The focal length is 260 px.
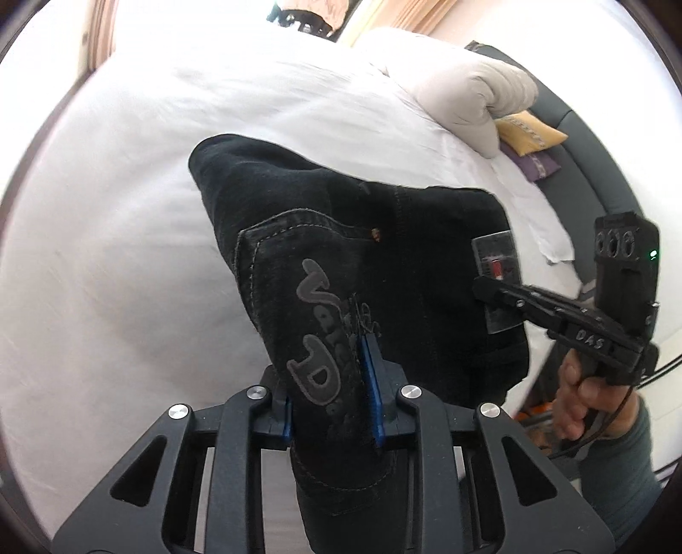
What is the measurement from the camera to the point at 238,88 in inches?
14.82

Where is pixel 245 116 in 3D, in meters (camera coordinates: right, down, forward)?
(-0.140, -0.255, 0.340)

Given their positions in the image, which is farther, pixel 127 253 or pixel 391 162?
pixel 391 162

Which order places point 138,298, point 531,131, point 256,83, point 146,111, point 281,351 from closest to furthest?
point 281,351, point 138,298, point 146,111, point 256,83, point 531,131

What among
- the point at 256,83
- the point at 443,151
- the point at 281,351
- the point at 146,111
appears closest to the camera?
the point at 281,351

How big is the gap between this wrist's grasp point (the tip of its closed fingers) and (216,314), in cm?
12.0

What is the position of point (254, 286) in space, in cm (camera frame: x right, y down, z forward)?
(-2.9, 0.3, 9.3)

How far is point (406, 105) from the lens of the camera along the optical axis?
2.674 feet

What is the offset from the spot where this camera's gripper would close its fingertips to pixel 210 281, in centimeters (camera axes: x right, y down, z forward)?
(-10.7, -3.2, 7.9)

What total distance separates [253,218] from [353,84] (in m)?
0.827

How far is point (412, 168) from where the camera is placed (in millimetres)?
507

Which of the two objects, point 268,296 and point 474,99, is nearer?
point 268,296

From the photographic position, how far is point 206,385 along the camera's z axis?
169mm

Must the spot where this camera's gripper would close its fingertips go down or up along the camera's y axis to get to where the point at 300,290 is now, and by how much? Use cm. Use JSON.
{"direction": "up", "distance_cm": 3.0}

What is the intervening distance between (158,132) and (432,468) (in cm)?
40.3

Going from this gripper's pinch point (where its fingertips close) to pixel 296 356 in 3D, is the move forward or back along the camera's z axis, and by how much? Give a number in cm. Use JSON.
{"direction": "back", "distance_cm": 4.0}

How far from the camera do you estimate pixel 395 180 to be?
0.439 meters

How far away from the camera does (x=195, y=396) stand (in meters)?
0.161

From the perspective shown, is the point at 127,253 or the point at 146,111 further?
the point at 146,111

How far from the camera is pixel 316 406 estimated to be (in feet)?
0.292

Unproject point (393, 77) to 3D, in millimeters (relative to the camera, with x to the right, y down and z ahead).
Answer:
(309, -1055, 1061)

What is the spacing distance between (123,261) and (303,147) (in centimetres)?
29.6

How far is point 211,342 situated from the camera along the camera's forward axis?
0.616 ft

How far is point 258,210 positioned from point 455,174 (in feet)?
2.309

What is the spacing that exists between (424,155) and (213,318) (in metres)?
0.613

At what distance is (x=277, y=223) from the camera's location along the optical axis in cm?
9.8
